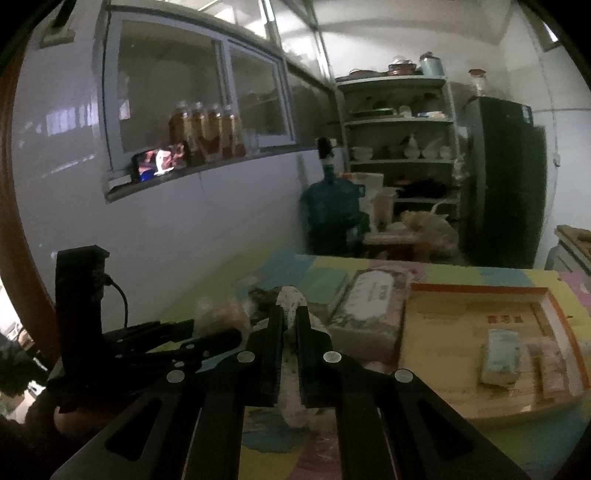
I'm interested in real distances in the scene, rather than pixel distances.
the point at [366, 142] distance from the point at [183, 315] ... 206cm
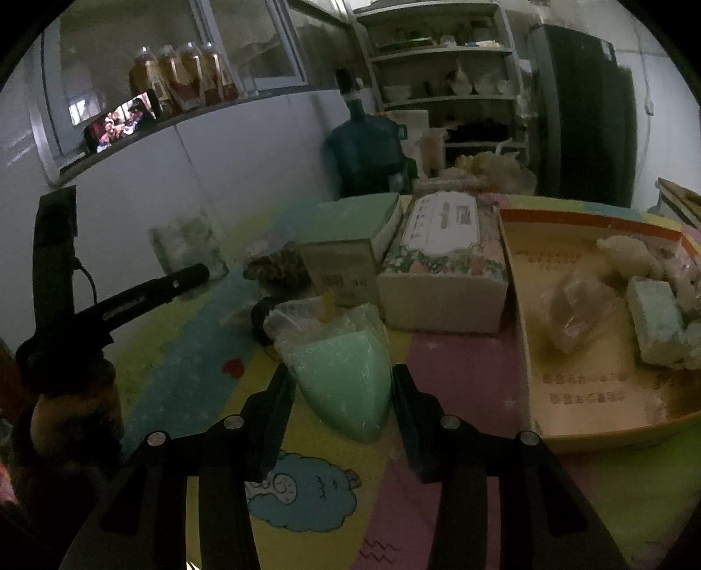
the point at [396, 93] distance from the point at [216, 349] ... 191cm
